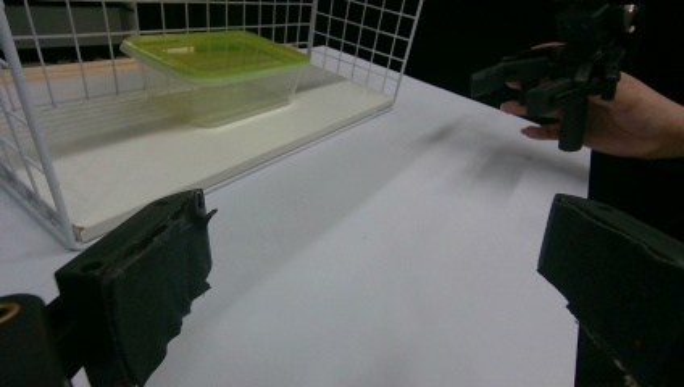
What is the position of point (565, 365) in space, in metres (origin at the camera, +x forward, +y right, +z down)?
(0.193, 0.124, 0.095)

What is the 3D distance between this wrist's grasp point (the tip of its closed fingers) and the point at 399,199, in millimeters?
190

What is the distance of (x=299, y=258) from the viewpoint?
22.1cm

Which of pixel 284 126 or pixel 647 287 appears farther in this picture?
pixel 284 126

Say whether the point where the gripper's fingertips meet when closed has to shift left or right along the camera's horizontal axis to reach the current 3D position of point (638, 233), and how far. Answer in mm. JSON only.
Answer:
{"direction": "right", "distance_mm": 48}

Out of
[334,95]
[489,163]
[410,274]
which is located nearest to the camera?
[410,274]

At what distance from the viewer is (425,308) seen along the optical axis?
208 mm

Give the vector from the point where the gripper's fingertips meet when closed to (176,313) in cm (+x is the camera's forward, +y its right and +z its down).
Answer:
(-3.9, -4.5, 1.8)

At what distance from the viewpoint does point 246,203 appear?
0.255 metres

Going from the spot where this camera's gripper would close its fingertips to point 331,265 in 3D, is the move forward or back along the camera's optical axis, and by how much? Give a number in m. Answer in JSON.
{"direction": "forward", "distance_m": 0.108}

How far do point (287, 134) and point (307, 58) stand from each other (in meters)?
0.090

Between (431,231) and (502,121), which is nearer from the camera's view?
(431,231)

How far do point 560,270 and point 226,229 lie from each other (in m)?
0.195

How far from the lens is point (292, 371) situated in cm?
16.2

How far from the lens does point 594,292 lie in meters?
0.074

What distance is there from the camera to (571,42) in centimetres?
35.9

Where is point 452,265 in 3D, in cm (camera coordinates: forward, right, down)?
(24.3, 7.7, 5.0)

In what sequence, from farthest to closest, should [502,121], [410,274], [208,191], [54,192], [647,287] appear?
[502,121], [208,191], [410,274], [54,192], [647,287]

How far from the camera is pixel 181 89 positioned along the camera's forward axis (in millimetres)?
287

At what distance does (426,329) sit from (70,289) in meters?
0.178

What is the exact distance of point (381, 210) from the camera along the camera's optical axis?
281 mm

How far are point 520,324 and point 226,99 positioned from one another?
27.8cm

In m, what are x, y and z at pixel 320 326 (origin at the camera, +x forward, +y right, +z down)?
(0.184, -0.012, 0.070)

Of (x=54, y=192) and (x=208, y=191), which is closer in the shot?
(x=54, y=192)

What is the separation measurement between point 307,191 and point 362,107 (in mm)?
181

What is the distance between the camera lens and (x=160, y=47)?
31.8cm

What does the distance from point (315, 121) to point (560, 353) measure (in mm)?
279
